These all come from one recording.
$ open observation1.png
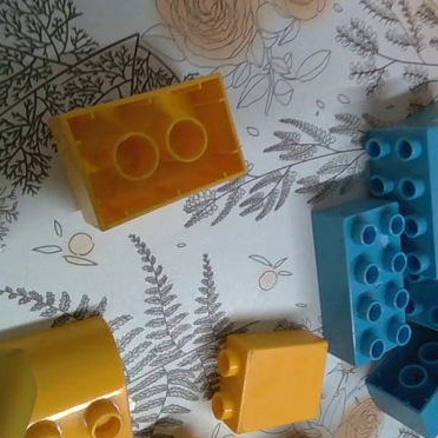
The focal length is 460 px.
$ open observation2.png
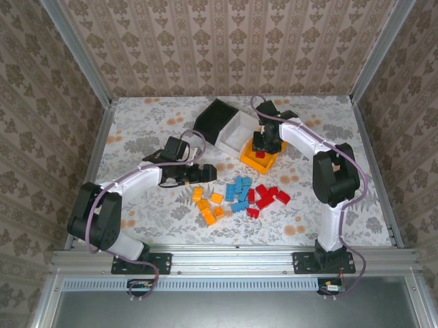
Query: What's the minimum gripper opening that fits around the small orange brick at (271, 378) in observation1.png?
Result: 4.2 centimetres
